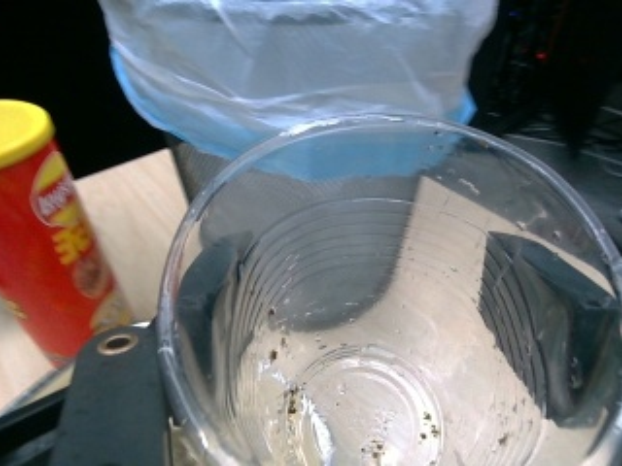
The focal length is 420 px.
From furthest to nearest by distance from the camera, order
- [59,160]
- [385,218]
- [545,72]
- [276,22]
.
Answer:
[545,72], [59,160], [276,22], [385,218]

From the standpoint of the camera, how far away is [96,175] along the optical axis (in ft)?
1.854

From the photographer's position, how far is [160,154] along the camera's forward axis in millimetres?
606

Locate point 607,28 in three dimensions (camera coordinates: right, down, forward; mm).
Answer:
(1035, -716, 1413)

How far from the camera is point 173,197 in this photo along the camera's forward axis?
1.737 ft

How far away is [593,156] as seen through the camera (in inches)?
69.93

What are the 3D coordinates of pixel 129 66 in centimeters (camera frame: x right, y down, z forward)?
(-9.5, -8.7, 22.6)

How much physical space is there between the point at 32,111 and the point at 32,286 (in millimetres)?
101

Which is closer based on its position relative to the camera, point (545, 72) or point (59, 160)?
point (59, 160)

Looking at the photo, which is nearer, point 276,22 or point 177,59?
point 276,22

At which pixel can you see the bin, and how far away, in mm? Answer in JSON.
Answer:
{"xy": [310, 66], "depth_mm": 195}

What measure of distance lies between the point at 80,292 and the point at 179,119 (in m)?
0.135

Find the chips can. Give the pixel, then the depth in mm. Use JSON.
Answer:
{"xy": [8, 212], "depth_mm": 225}

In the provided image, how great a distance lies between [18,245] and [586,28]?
6.445ft

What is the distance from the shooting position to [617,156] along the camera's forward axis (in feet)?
5.848

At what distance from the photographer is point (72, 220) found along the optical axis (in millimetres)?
257

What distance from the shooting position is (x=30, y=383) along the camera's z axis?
34.2cm

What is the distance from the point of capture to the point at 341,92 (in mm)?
201

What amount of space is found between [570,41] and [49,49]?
1.841 meters

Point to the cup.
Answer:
(387, 321)
